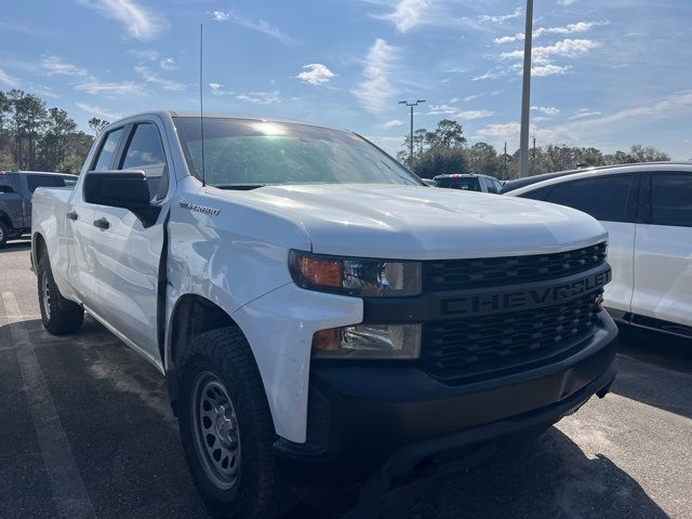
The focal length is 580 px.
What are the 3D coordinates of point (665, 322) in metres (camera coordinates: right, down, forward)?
(2.54, 0.50, 4.63)

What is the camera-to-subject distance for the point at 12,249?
14297mm

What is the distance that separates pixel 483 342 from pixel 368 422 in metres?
0.56

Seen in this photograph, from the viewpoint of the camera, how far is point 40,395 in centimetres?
411

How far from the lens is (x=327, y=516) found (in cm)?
259

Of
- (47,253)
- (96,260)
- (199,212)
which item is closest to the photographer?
(199,212)

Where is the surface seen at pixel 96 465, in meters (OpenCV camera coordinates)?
(-1.34, 1.10, 3.12)

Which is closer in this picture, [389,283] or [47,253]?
[389,283]

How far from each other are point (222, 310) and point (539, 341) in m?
1.35

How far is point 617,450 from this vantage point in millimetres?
3285

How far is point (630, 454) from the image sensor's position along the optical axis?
10.6ft

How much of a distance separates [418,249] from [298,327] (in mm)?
498

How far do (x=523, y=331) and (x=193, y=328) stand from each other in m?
1.52

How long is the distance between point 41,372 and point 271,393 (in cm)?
328

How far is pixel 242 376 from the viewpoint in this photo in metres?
2.22

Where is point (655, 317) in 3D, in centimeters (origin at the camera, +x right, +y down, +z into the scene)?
(249, 46, 468)

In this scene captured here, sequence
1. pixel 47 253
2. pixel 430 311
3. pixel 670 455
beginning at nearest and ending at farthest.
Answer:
pixel 430 311 < pixel 670 455 < pixel 47 253

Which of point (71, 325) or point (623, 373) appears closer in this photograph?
point (623, 373)

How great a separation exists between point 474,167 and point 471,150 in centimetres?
879

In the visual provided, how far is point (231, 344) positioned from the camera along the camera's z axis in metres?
2.32

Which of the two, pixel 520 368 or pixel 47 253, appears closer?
pixel 520 368

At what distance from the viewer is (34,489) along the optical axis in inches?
113

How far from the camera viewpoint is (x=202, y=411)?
2.68 meters
